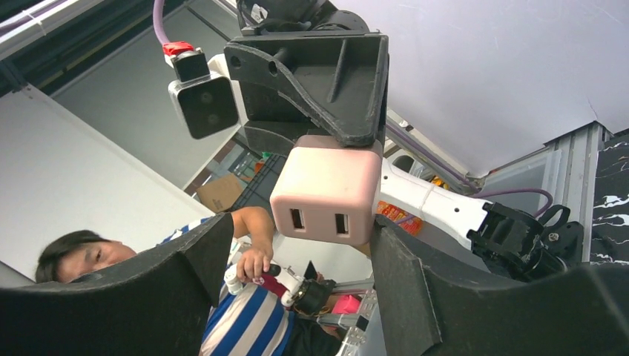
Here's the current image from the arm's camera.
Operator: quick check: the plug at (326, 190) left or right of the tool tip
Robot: right
